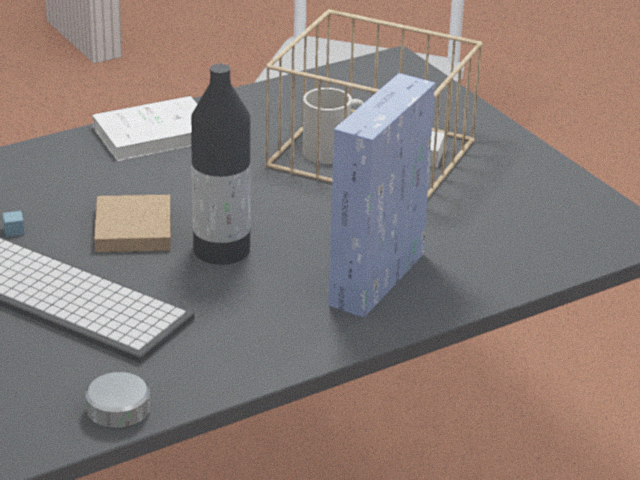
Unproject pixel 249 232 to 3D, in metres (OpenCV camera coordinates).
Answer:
(-0.108, -0.011, 2.525)

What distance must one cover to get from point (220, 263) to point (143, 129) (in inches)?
15.91

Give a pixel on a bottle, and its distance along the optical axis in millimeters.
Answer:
(220, 172), 2427 millimeters

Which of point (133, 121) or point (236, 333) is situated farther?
point (133, 121)

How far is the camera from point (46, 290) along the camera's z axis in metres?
2.414

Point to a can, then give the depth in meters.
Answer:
[117, 400], 2.169 meters

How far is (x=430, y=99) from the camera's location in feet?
7.859

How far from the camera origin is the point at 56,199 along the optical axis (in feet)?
8.742

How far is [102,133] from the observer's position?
2.831 metres

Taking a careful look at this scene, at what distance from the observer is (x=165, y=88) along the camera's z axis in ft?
15.535

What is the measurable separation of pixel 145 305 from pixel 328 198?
1.419ft

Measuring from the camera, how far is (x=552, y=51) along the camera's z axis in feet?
16.415

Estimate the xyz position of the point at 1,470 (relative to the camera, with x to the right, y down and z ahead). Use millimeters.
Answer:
(-405, 293, 2098)

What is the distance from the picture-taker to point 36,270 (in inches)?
96.86

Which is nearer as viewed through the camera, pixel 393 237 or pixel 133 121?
pixel 393 237

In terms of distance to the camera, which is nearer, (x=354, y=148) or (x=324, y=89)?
(x=354, y=148)

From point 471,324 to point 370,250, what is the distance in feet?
0.624

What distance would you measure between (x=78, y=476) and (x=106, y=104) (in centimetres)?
262.2

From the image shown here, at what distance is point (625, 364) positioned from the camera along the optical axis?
3.661 meters
